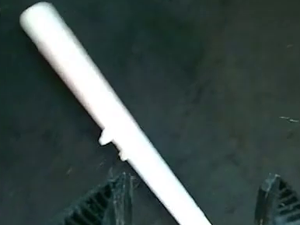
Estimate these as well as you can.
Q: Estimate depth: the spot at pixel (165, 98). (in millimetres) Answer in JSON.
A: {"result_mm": 195}
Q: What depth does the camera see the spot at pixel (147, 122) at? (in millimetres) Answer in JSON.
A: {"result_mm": 191}
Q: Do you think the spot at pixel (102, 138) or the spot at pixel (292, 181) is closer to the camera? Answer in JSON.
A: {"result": "spot at pixel (102, 138)"}
